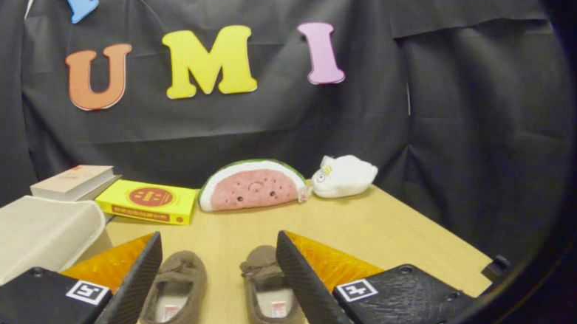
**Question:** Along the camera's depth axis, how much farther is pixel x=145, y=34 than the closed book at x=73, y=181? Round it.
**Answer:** 9 in

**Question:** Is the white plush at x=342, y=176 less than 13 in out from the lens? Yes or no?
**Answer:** no

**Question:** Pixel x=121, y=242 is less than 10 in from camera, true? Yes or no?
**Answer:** no

